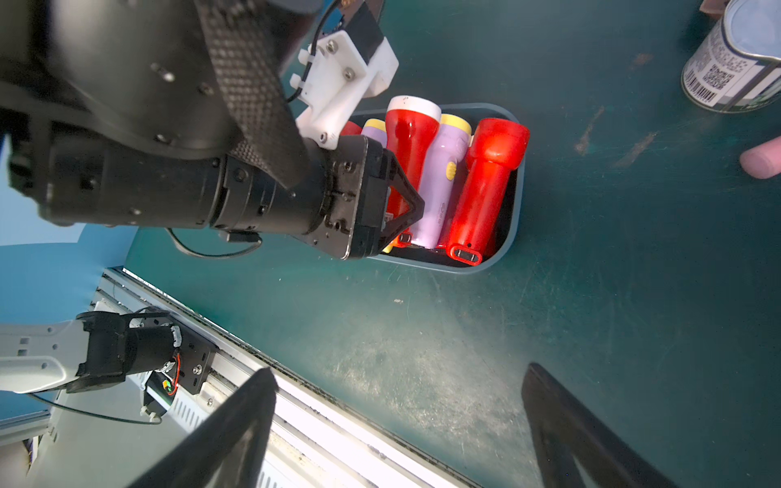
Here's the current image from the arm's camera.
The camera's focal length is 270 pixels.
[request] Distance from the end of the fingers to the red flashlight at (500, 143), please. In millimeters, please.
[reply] 206 mm.
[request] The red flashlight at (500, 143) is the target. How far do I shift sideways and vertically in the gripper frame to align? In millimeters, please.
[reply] 92 mm right and 47 mm up.
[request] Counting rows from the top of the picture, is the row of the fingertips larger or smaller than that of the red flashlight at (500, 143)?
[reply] Larger.
